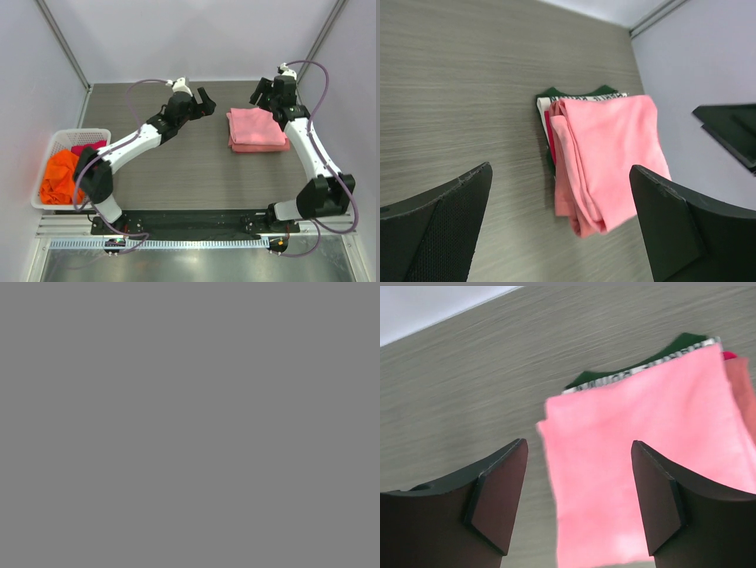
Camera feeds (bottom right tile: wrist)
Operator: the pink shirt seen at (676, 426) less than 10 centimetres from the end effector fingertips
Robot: no
